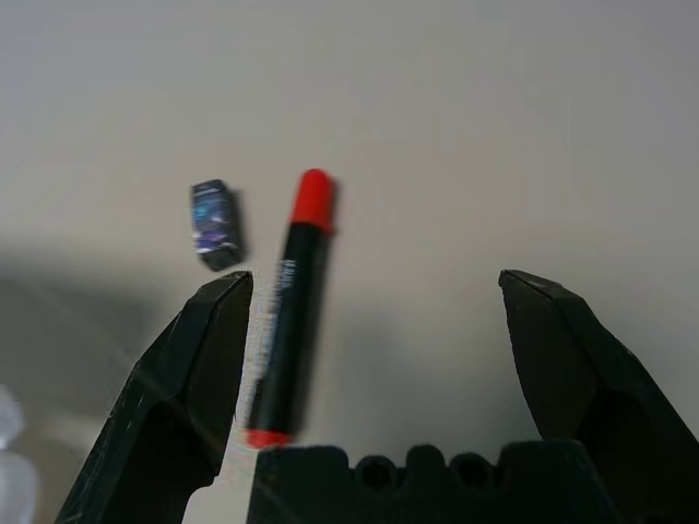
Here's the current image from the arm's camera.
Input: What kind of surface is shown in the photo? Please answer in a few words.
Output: A plain, light-coloured flat surface
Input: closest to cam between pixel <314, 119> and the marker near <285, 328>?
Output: The marker near <285, 328>
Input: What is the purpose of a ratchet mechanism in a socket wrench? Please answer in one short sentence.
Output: It allows the handle to swing back without turning the fastener in reverse.
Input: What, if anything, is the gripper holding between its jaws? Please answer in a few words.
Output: Nothing; the jaws are open
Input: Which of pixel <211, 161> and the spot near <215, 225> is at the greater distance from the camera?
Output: Pixel <211, 161>
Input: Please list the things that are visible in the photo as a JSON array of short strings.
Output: ["black marker with red cap", "small dark block with blue and purple print", "black gripper jaws", "whitish translucent object at the left edge", "light-coloured surface"]
